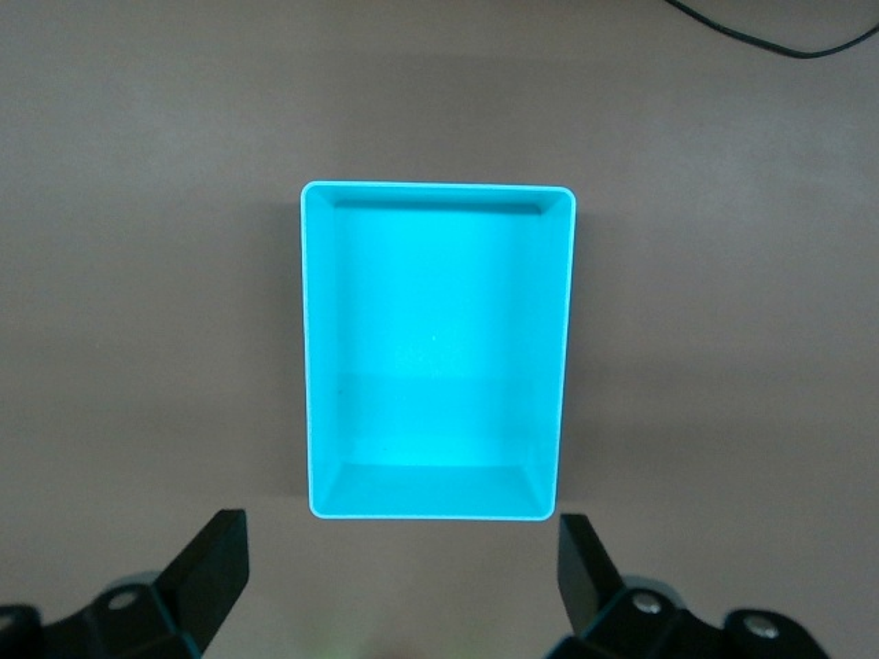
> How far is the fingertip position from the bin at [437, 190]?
approximately 14.6 inches
